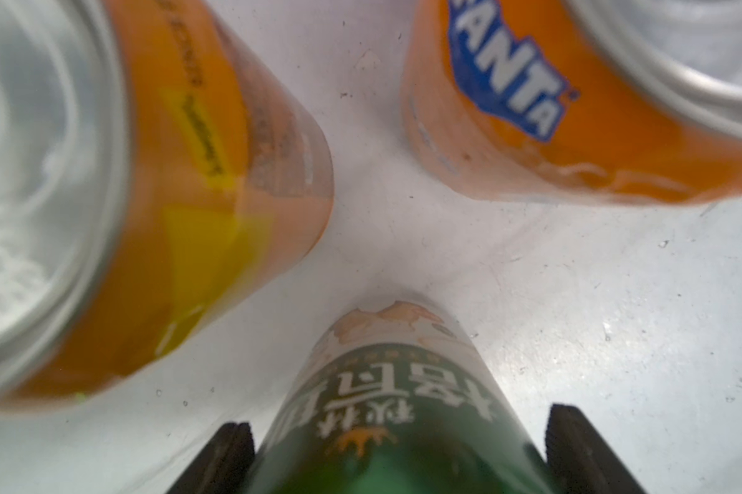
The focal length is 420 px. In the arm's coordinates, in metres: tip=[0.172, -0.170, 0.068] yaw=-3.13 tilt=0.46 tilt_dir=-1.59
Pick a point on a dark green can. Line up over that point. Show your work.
Dark green can: at (396, 381)
Going straight down, the gripper lands at: (370, 346)
Gap right in the picture ≈ 0.004 m
Gap up in the picture ≈ 0.018 m (measured in the arm's xy plane; from this camera angle, the point appears below the landing spot)
Picture right, in the arm's axes = (cos(yaw), sin(yaw)) = (cos(-3.13), sin(-3.13)) = (-1.000, -0.012)
Picture up, in the arm's axes = (-sin(yaw), cos(yaw)) = (0.012, -1.000)
Move = gap right × picture right + gap up × picture up = 0.004 × (-1.000, -0.012) + 0.018 × (0.012, -1.000) = (-0.004, -0.018) m
New position = tip + move = (0.172, -0.170) + (-0.004, -0.018) = (0.168, -0.188) m
Distance to move = √((-0.004)² + (-0.018)²) = 0.018 m
Lined up to begin with (within 0.02 m)? 0.018 < 0.02, so yes
